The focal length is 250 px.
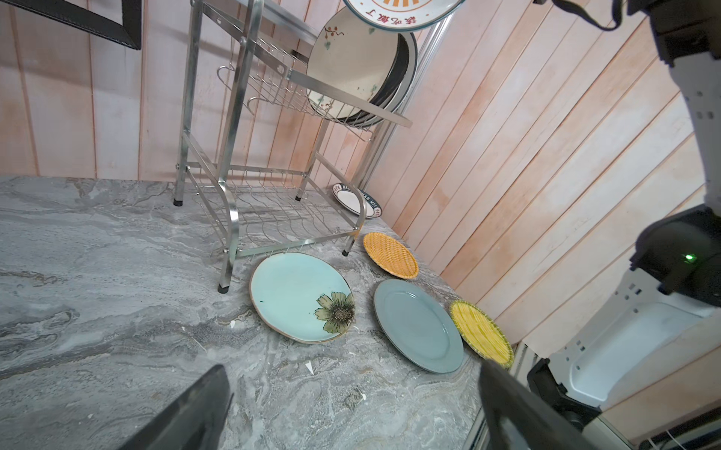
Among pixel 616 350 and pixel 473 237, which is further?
pixel 473 237

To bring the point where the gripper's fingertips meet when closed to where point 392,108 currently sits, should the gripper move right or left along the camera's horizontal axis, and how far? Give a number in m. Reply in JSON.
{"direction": "right", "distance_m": 0.068}

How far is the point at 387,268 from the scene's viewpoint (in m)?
0.646

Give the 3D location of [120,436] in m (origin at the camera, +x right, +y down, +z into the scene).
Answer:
(-0.227, 0.188, 0.244)

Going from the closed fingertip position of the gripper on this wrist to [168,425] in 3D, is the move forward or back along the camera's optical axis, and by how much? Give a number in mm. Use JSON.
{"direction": "back", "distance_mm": 29}

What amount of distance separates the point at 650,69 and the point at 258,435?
3.145 ft

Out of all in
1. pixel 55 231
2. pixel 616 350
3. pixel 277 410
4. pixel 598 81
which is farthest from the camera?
pixel 598 81

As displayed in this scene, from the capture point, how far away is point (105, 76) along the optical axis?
1.391 feet

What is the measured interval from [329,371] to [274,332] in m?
0.102

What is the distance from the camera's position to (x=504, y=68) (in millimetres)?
707

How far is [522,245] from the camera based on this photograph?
2.337 ft

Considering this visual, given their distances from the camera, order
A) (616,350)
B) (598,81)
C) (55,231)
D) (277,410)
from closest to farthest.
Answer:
(277,410), (616,350), (55,231), (598,81)

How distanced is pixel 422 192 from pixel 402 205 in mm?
89

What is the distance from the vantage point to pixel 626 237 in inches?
22.82

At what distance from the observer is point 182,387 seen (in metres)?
0.293

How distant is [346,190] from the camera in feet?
3.042

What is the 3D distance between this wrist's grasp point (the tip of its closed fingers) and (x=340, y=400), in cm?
32.1

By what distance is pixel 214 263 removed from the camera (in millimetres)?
446

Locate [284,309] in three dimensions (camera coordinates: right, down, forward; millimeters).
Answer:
(-119, 126, 430)

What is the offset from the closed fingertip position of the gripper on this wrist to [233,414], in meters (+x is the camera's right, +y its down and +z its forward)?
(-0.141, 0.152, 0.200)

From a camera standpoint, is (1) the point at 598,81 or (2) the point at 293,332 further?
(1) the point at 598,81

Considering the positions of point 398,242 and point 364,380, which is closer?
point 364,380

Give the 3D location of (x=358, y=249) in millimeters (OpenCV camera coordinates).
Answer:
(12, 49, 688)

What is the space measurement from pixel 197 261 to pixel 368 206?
59.2 centimetres

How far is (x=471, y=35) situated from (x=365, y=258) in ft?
2.298

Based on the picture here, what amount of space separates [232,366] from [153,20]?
1.762 feet

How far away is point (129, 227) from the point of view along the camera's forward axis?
0.423m
